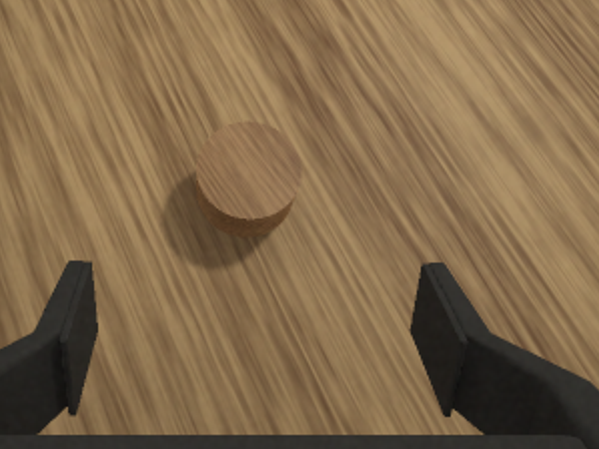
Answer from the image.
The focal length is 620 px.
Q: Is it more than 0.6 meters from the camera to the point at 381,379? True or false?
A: False
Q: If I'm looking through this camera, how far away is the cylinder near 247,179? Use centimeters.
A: 24.7 centimeters.
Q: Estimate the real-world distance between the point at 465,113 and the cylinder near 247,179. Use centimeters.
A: About 11.7 centimeters.
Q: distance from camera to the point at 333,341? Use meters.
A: It's 0.259 meters away.
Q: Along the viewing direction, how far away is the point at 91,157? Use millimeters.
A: 266 millimeters.
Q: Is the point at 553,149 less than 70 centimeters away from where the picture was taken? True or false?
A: True
